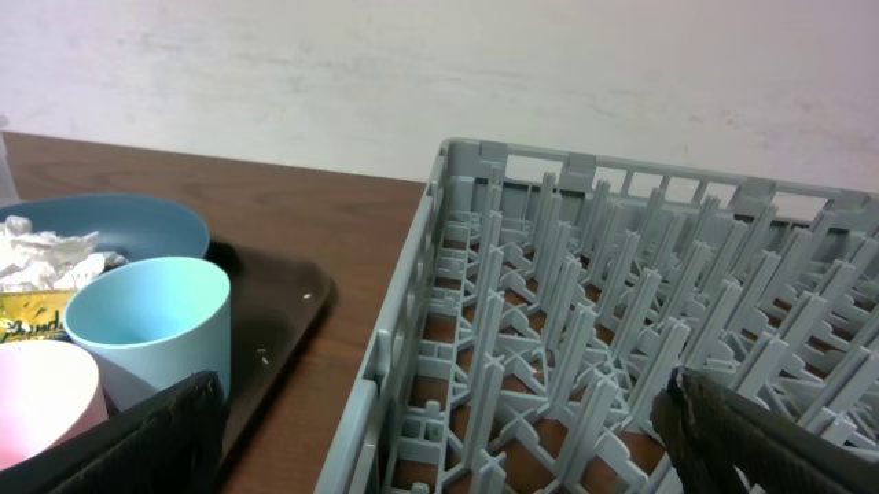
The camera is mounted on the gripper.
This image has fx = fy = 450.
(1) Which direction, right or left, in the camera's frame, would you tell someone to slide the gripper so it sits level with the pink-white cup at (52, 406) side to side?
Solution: left
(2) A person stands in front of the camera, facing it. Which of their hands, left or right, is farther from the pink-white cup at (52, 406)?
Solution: left
